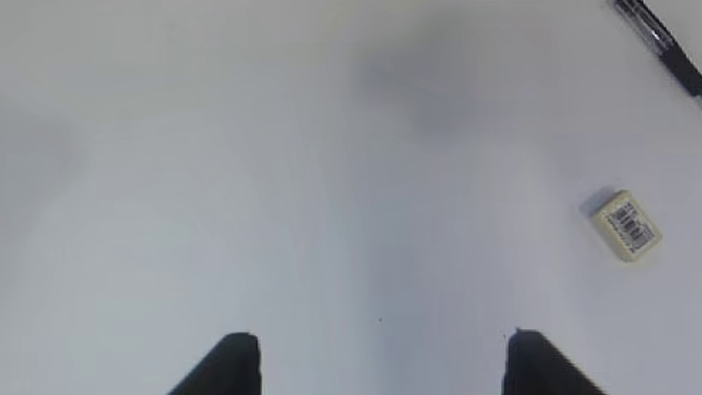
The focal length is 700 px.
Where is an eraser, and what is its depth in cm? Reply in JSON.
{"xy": [625, 227], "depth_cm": 36.3}
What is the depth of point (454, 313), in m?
0.355
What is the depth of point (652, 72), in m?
0.387
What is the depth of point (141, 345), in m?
0.331
